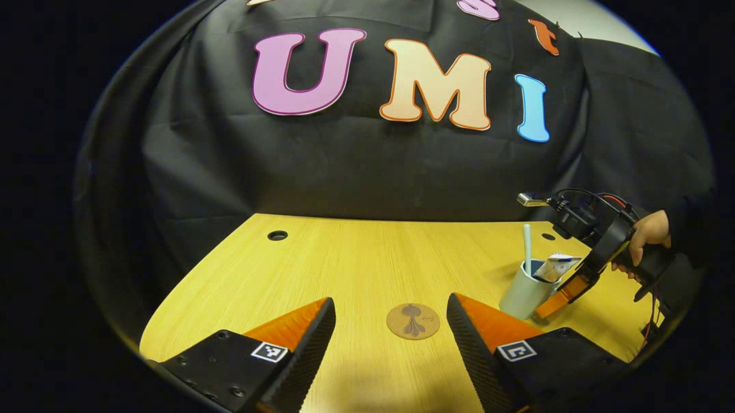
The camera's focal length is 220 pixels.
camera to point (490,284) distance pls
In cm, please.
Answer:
37.2
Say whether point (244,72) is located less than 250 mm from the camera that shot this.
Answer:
no
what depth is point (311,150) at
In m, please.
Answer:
0.550
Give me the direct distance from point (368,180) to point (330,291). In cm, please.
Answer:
36.6
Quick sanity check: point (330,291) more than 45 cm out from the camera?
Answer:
no
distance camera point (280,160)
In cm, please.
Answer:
55.0
